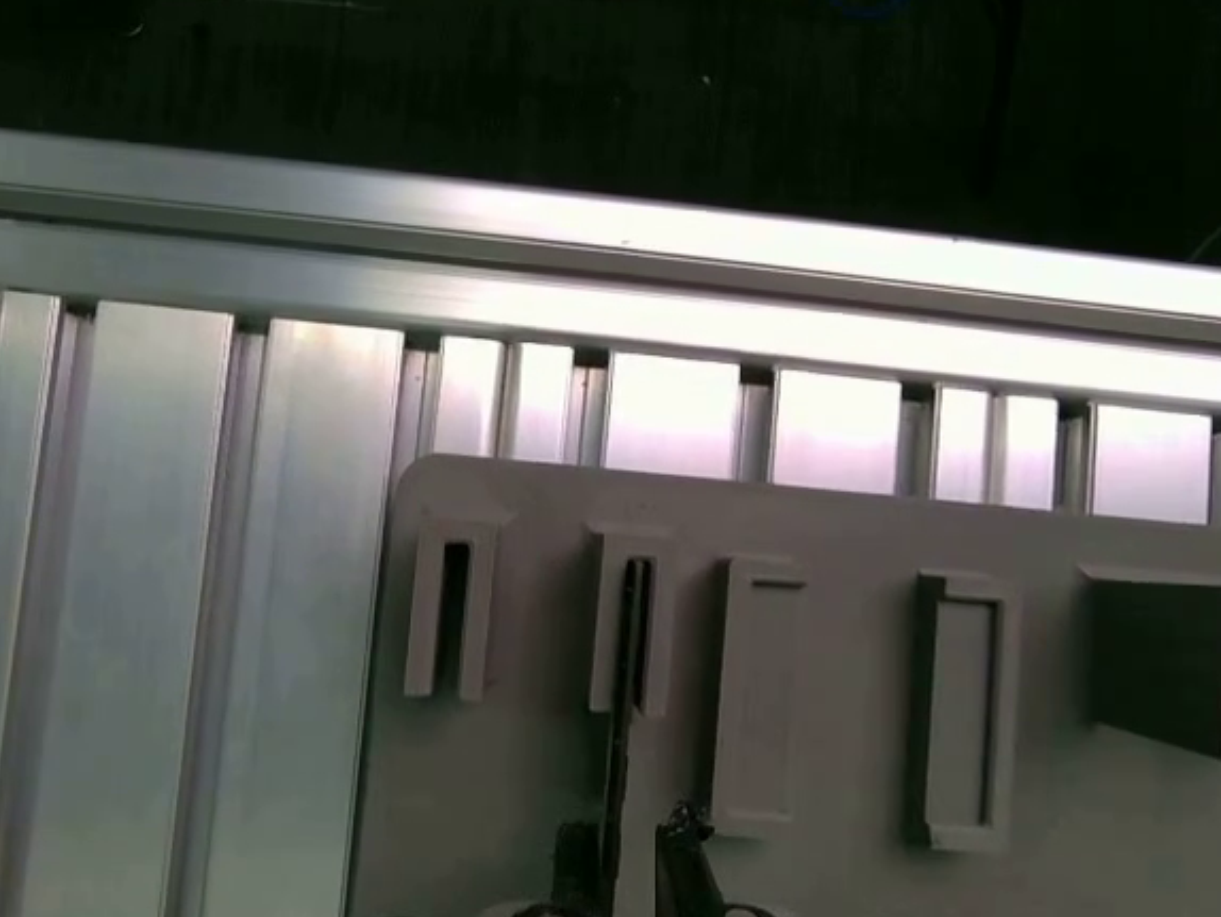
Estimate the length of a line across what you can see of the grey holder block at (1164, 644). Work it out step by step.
Actual size: about 3.4 cm
Edges: (1161, 741), (1167, 575)
Size in the image = sqrt((1167 - 1161)^2 + (741 - 575)^2) = 166 px
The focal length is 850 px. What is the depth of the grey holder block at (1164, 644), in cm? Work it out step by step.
Depth = focal length * actual size / size in the image = 850 * 3.4 / 166 = 17.4 cm
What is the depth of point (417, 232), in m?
0.194
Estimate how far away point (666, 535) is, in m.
0.189
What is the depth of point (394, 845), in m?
0.184
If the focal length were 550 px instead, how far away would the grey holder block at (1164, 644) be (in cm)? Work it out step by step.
Depth = focal length * actual size / size in the image = 550 * 3.4 / 166 = 11.3 cm
